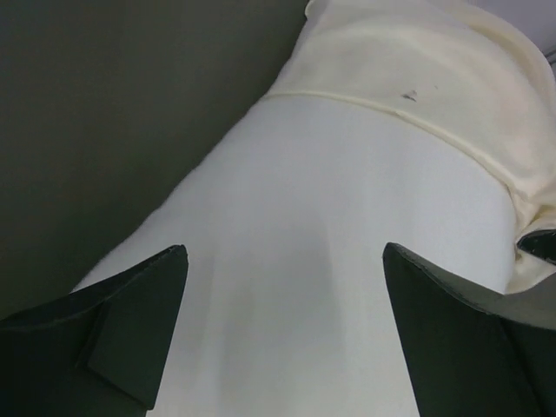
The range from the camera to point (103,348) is 0.08 meters.
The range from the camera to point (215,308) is 0.22 meters.
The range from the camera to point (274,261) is 0.23 meters.
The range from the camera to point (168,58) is 0.40 meters.
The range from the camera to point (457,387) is 0.09 meters.
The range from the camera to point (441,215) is 0.27 meters.
